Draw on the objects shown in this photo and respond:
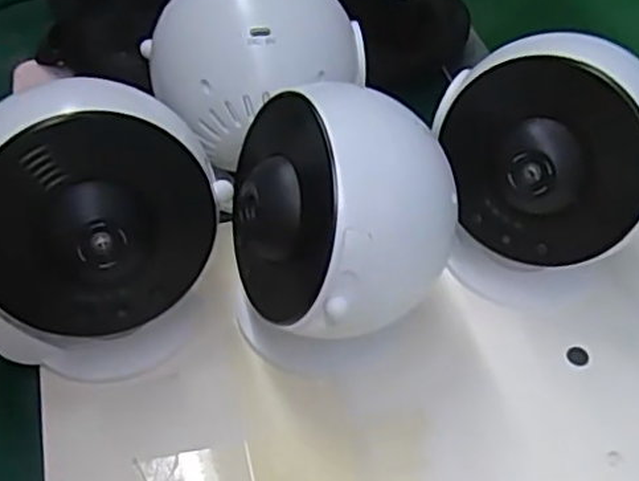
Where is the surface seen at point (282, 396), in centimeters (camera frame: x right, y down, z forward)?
(-1.7, 7.2, 33.9)

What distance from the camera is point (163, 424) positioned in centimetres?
32.7

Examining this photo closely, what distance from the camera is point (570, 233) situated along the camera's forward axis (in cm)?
34.1

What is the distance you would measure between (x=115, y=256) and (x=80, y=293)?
26 mm

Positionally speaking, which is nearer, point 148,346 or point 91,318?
point 91,318

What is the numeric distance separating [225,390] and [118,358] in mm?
54

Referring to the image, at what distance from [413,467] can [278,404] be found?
0.066m

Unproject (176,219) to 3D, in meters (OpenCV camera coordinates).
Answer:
(-0.060, -0.009, 0.313)

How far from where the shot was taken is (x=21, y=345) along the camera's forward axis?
330mm

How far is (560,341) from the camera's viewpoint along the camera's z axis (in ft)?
1.199

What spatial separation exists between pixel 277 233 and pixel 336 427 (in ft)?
0.303

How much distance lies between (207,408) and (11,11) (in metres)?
0.359

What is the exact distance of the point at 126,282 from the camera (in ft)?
1.009

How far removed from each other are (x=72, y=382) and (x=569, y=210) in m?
0.241

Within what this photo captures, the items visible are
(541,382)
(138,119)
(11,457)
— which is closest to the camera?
(138,119)

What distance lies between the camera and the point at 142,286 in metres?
0.312

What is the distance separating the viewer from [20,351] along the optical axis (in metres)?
0.332

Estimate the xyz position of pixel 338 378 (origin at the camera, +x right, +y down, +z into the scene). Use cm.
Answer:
(0.9, 6.4, 34.4)

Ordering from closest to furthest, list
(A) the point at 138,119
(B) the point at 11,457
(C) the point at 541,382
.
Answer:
1. (A) the point at 138,119
2. (B) the point at 11,457
3. (C) the point at 541,382

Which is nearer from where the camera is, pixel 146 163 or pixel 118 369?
pixel 146 163

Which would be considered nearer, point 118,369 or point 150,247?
point 150,247

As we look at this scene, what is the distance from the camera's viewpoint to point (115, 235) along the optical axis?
0.956 ft

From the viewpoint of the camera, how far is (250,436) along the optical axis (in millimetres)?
324
